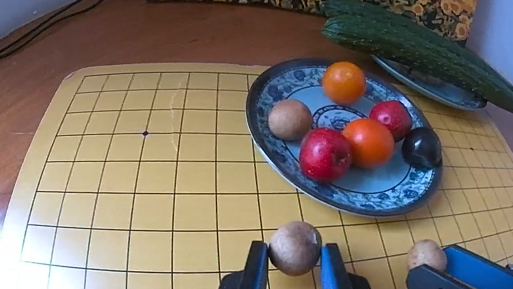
Input: how wide would u say the small brown fruit at (296, 242) is
Output: About 0.022 m, judging by the image.
Input: What's the depth to the small brown fruit at (296, 242)?
Output: Estimated at 0.115 m.
Input: Roughly how far is the blue plate at (390, 189) from the small brown fruit at (296, 242) in the actual scene?
Output: Around 0.094 m.
